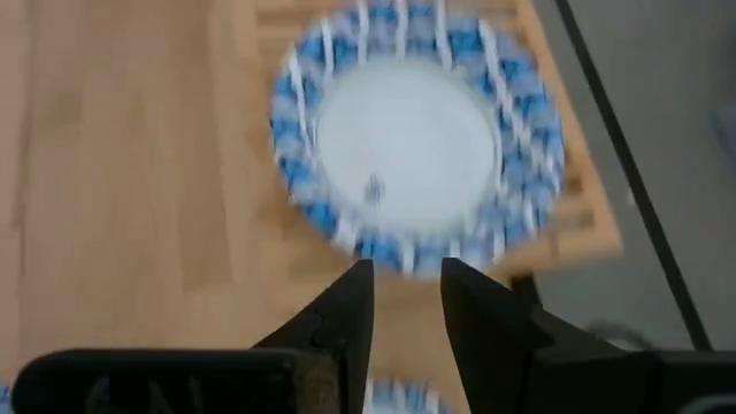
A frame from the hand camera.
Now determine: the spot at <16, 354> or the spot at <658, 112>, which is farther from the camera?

The spot at <658, 112>.

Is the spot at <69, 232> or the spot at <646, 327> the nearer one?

The spot at <69, 232>.

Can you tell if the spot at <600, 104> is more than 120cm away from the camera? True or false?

True.

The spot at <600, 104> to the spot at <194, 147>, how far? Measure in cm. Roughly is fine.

Approx. 171cm.

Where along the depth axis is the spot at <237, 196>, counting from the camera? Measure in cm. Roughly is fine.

Approx. 40cm.

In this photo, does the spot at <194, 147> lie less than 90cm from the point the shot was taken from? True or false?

True.

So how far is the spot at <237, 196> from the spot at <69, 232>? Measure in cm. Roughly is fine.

Approx. 16cm.

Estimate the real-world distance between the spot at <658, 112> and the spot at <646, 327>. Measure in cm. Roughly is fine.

Approx. 96cm.

